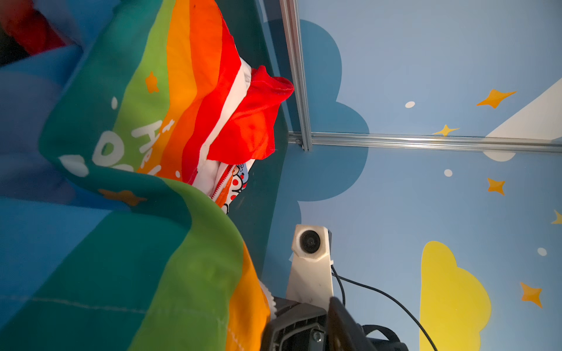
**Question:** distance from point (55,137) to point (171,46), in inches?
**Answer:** ~4.5 in

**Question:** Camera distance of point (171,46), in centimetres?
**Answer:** ~17.1 cm

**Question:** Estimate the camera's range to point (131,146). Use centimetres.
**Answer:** ~15.6 cm

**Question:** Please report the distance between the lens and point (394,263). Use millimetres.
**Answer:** ~599 mm

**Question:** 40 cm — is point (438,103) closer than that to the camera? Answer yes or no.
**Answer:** no

